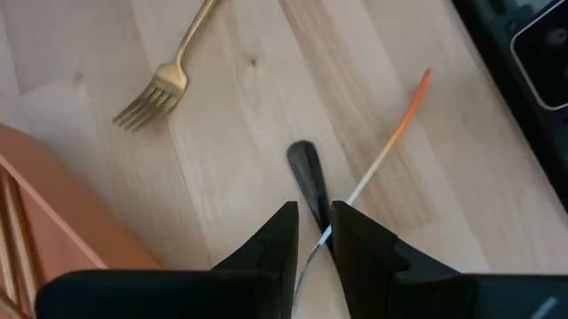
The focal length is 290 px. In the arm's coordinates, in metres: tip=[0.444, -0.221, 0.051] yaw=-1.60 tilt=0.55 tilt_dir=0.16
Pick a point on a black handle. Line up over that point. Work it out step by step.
Black handle: pixel (305, 173)
Spot straight below the gripper: (316, 214)
Gap right in the image ≈ -0.006 m
Gap up in the image ≈ 0.023 m
Image right, in the arm's axes = (cos(yaw), sin(yaw)) = (cos(-1.60), sin(-1.60)) = (-0.029, -1.000)
Image up, in the arm's axes = (-sin(yaw), cos(yaw)) = (1.000, -0.029)
Move = gap right × image right + gap up × image up = -0.006 × (-0.029, -1.000) + 0.023 × (1.000, -0.029) = (0.023, 0.005) m
New position = tip + move = (0.444, -0.221) + (0.023, 0.005) = (0.467, -0.216) m
Length of the move = √(0.023² + 0.005²) = 0.024 m
Already lined up (within 0.02 m)? 0.024 ≥ 0.02, so no
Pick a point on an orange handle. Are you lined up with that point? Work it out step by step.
Orange handle: pixel (390, 141)
Spot straight below the gripper: (316, 214)
Gap right in the image ≈ 0.043 m
Gap up in the image ≈ 0.040 m
Image right, in the arm's axes = (cos(yaw), sin(yaw)) = (cos(-1.60), sin(-1.60)) = (-0.029, -1.000)
Image up, in the arm's axes = (-sin(yaw), cos(yaw)) = (1.000, -0.029)
Move = gap right × image right + gap up × image up = 0.043 × (-0.029, -1.000) + 0.040 × (1.000, -0.029) = (0.039, -0.044) m
New position = tip + move = (0.444, -0.221) + (0.039, -0.044) = (0.483, -0.265) m
Length of the move = √(0.039² + (-0.044)²) = 0.059 m
Lined up (within 0.02 m)? 0.059 ≥ 0.02, so no
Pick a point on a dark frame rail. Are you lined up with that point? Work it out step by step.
Dark frame rail: pixel (502, 66)
Spot straight below the gripper: (316, 214)
Gap right in the image ≈ 0.105 m
Gap up in the image ≈ 0.080 m
Image right, in the arm's axes = (cos(yaw), sin(yaw)) = (cos(-1.60), sin(-1.60)) = (-0.029, -1.000)
Image up, in the arm's axes = (-sin(yaw), cos(yaw)) = (1.000, -0.029)
Move = gap right × image right + gap up × image up = 0.105 × (-0.029, -1.000) + 0.080 × (1.000, -0.029) = (0.077, -0.107) m
New position = tip + move = (0.444, -0.221) + (0.077, -0.107) = (0.521, -0.328) m
Length of the move = √(0.077² + (-0.107)²) = 0.132 m
Lined up (within 0.02 m)? 0.132 ≥ 0.02, so no
